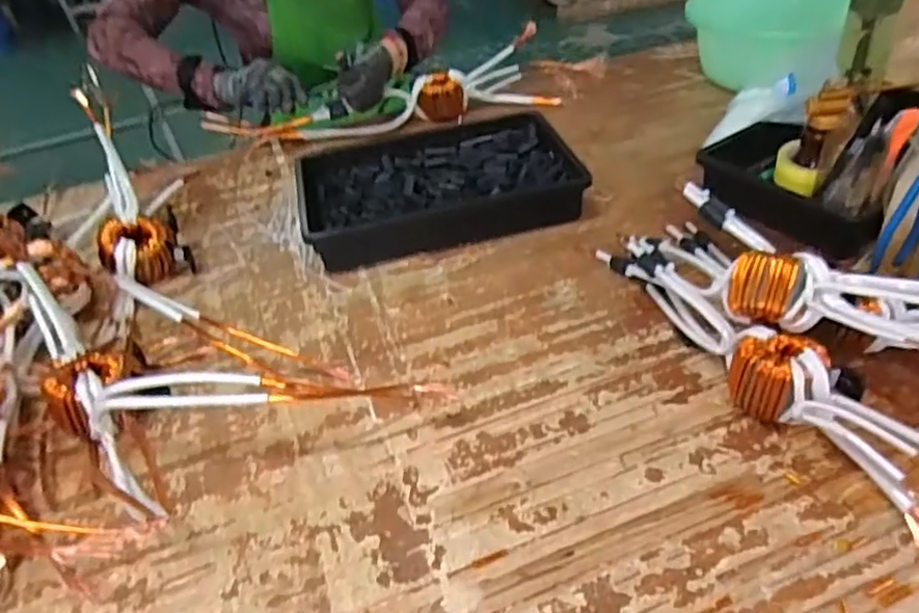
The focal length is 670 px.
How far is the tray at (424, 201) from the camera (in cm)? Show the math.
Opposite edges: (300, 233), (588, 169)
Physical span ≈ 41.9 cm
Apparent span = √((588 - 300)² + (233 - 169)²) = 295 px
Depth = focal length × physical span / apparent span = 670 × 41.9 / 295 = 95.2 cm
